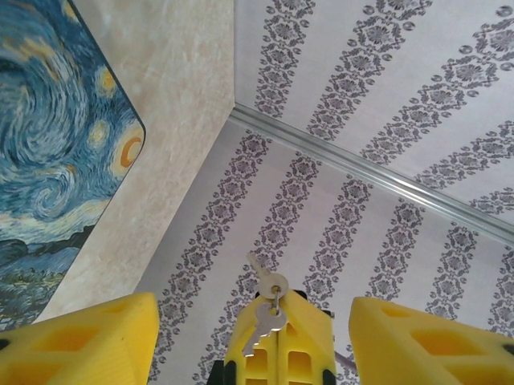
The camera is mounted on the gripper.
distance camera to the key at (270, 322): 14 centimeters
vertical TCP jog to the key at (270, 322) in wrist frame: down 4 centimeters
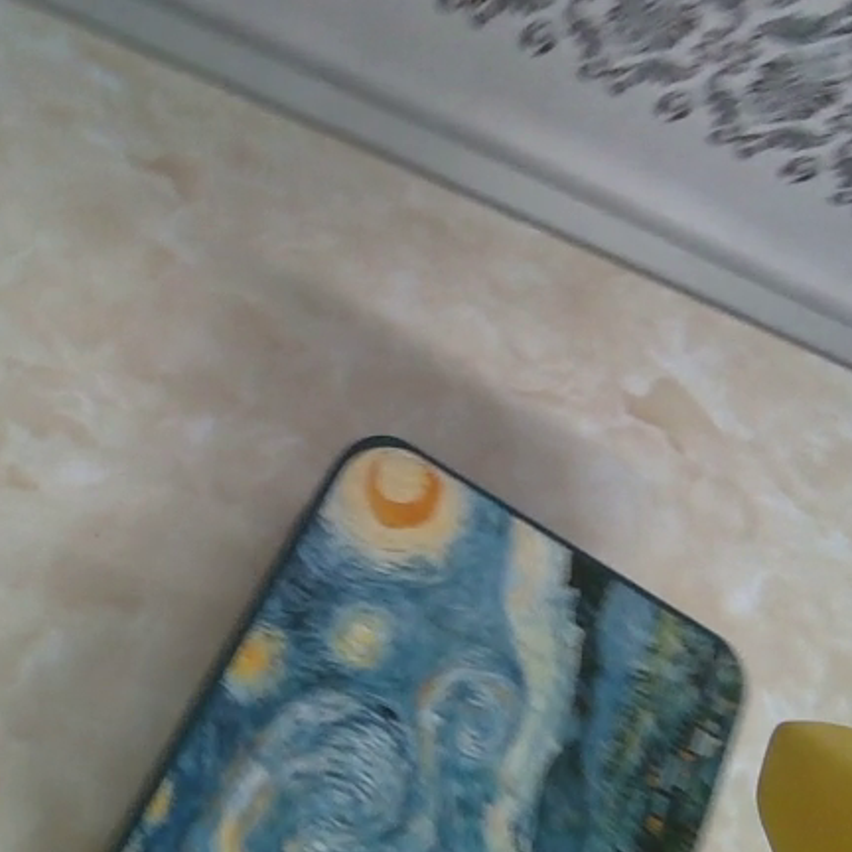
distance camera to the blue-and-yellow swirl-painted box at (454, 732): 18 centimeters
